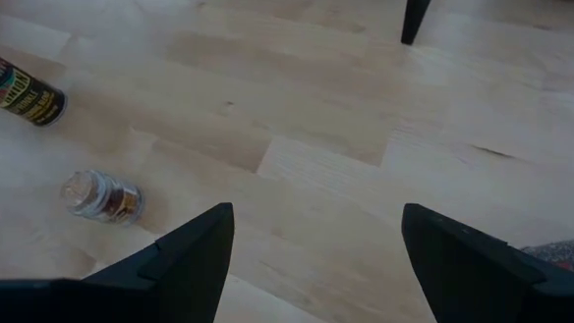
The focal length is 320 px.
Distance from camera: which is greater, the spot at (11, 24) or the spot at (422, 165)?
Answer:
the spot at (11, 24)
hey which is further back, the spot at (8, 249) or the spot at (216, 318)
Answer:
the spot at (8, 249)
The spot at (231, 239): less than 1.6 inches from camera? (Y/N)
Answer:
N
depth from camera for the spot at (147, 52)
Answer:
14.8 inches
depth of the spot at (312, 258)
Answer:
10.2 inches
